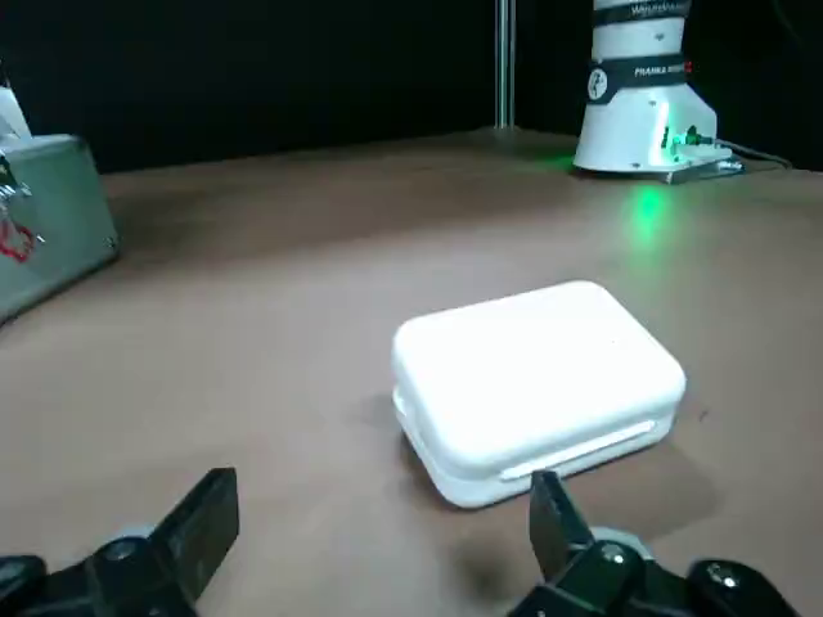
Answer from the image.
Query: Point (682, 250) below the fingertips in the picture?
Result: No.
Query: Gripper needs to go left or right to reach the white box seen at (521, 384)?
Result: The answer is right.
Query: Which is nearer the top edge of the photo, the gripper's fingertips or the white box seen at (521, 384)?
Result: The white box seen at (521, 384) is nearer the top of the photo than the gripper's fingertips.
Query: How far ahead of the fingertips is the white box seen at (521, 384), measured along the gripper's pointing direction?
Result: Looks like 3.5 cm.
